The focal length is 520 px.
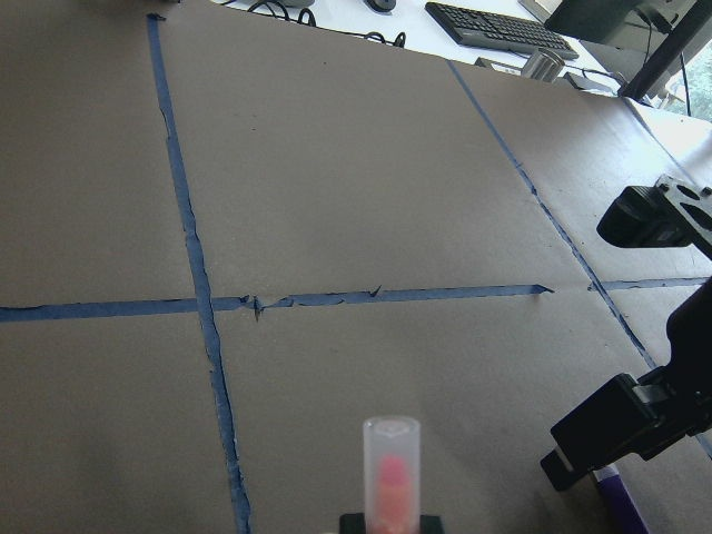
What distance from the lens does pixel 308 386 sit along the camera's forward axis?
32.7 centimetres

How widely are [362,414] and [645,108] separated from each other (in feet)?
3.023

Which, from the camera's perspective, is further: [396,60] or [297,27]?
[396,60]

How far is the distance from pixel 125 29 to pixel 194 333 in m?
0.333

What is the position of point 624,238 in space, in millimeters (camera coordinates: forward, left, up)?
(294, -153, 18)

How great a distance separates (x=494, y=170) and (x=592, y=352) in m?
0.235

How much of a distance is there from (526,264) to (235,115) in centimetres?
30.8

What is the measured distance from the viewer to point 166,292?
329 millimetres

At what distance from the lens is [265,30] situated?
58.3 centimetres

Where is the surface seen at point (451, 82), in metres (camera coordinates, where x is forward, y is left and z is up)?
(0.694, -0.127, 0.251)

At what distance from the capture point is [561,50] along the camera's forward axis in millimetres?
1263

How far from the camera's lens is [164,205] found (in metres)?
0.372

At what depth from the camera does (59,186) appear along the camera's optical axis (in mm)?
347

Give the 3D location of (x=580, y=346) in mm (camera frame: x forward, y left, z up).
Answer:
(456, -197, -68)

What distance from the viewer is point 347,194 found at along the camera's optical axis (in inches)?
18.18

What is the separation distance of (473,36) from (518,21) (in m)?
0.269

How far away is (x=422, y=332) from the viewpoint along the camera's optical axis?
0.394m

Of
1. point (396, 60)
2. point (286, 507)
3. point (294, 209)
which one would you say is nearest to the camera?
point (286, 507)

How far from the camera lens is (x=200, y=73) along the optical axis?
1.594 feet

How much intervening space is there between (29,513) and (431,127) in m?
0.513

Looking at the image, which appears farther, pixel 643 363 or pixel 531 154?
pixel 531 154

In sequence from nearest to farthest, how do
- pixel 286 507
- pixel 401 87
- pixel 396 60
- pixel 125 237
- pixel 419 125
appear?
pixel 286 507, pixel 125 237, pixel 419 125, pixel 401 87, pixel 396 60
